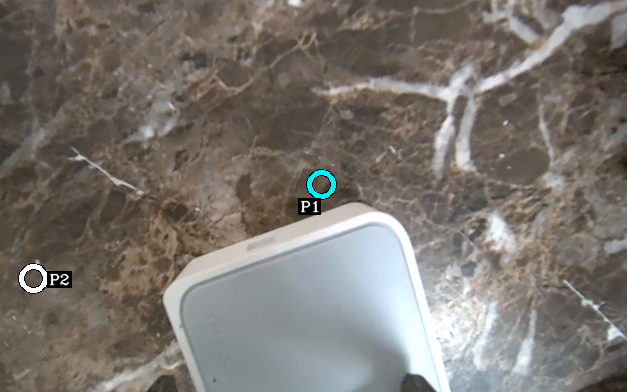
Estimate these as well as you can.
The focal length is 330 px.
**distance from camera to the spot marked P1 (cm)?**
11.3 centimetres

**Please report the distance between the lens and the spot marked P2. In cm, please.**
10.3 centimetres

